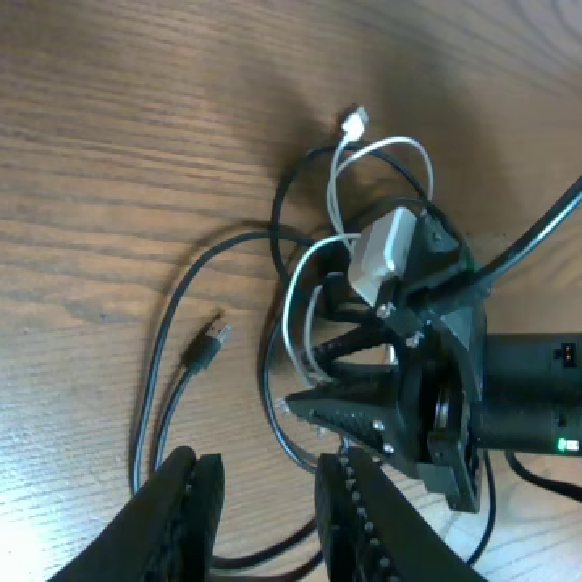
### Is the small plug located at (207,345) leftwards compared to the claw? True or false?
true

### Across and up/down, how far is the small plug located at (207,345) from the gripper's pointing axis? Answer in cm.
3.5 cm left, 8.4 cm down.

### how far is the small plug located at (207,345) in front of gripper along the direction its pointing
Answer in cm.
18.0 cm forward.

